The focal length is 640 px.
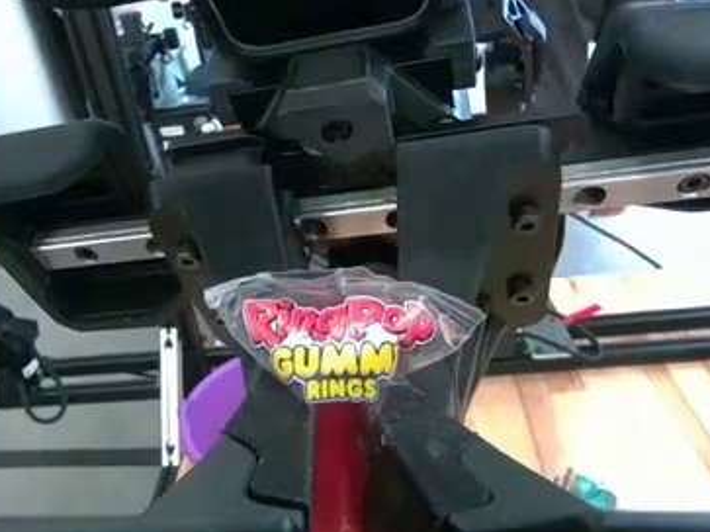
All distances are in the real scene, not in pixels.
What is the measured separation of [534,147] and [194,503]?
89 millimetres

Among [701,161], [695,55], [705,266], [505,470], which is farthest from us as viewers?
[705,266]

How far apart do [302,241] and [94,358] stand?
801mm

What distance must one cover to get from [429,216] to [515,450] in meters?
0.58

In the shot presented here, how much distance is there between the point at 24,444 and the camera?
6.669ft

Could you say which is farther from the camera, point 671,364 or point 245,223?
point 671,364

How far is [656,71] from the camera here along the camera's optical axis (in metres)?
0.12

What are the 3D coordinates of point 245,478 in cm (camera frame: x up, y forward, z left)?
(-2.2, 6.4, 1.1)

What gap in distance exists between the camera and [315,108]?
0.442 feet

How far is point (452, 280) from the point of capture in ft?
0.43

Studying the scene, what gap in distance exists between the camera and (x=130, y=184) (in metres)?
0.15

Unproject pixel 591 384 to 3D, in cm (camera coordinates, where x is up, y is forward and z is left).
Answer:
(-13.1, 72.7, -25.8)

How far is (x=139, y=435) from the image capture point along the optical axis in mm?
2025

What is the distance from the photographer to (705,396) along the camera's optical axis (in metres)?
0.70

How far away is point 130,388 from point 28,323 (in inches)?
6.32

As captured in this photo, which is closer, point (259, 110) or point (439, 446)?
point (439, 446)

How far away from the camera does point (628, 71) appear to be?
0.13 meters

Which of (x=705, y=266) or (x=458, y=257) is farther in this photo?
(x=705, y=266)

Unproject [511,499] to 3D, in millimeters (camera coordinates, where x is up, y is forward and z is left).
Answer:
(-22, 61, -15)

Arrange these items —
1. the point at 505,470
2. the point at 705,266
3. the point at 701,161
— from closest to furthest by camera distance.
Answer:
the point at 505,470, the point at 701,161, the point at 705,266

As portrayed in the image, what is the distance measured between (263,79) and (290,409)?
0.09 m

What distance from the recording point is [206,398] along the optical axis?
1.925 feet

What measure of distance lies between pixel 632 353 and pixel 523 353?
0.12 metres
